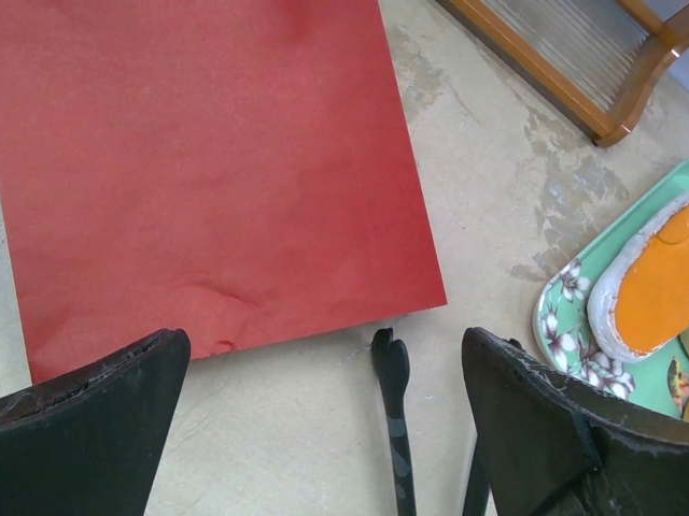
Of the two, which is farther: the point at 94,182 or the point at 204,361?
the point at 204,361

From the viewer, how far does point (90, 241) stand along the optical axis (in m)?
0.242

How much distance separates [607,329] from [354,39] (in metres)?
0.279

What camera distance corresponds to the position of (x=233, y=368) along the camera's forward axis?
291 mm

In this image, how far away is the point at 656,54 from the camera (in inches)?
17.81

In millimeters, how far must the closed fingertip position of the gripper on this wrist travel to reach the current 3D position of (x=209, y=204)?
149

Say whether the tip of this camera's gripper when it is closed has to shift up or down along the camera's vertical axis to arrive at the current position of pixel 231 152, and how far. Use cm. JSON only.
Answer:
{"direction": "up", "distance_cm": 8.8}

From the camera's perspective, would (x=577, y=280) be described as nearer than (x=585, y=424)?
No

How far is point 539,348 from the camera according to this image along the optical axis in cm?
36.1

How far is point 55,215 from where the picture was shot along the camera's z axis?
0.237 m

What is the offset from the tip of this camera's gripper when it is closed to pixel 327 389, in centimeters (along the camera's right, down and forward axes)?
(-0.4, 6.2, 15.9)

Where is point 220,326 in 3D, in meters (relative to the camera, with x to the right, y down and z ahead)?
(-0.068, 0.038, 0.255)

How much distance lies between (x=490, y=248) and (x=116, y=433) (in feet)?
1.073

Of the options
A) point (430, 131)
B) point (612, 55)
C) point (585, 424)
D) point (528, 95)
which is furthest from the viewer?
point (612, 55)

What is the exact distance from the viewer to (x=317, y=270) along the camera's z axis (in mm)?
279

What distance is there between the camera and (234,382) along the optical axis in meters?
0.290

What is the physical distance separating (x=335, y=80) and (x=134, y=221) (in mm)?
152

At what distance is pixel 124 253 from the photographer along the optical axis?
0.809 ft

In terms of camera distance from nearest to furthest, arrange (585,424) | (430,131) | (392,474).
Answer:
(585,424)
(392,474)
(430,131)

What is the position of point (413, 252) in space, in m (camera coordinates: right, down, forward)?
(0.044, -0.004, 0.297)

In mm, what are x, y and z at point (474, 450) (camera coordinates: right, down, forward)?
(93, 138, 329)

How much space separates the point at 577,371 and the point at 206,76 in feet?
1.144

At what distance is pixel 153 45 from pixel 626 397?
432 millimetres

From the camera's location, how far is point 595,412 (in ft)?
0.266

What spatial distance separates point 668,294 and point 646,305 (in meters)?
0.025

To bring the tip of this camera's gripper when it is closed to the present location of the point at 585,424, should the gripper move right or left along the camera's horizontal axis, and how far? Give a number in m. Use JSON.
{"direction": "right", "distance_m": 0.047}

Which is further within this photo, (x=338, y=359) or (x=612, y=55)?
(x=612, y=55)
